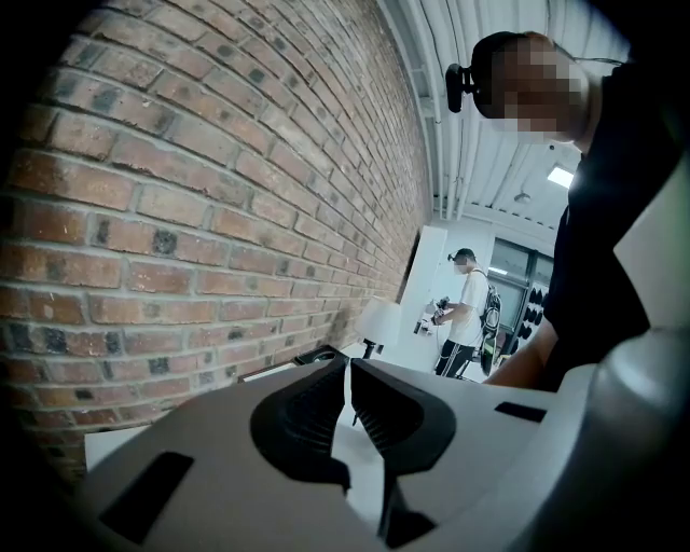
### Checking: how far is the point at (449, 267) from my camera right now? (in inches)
96.5

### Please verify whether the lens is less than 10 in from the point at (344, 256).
no

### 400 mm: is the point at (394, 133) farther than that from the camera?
yes

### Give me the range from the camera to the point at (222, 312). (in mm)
296

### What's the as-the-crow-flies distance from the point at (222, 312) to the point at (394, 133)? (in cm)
105.5

